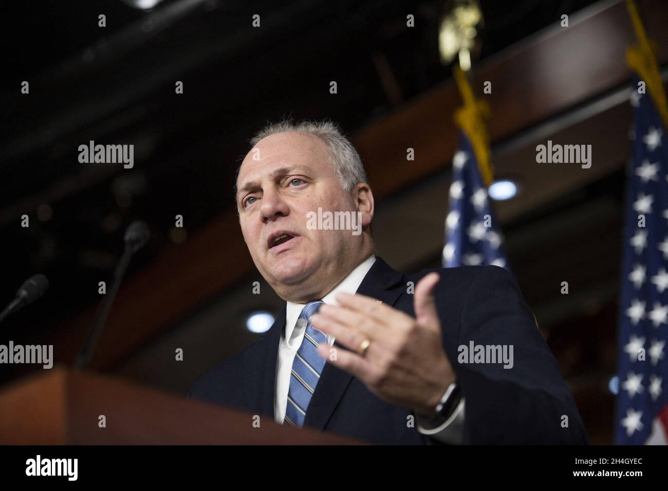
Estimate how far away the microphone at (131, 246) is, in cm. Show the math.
Edges: (143, 221), (74, 366)
True size parallel to the image plane ≈ 39.5 cm
Apparent size = √((143 - 74)² + (366 - 221)²) = 161 px
Focal length ≈ 800 px
Distance from the camera = focal length · true size / apparent size = 800 · 39.5 / 161 = 196.3 cm
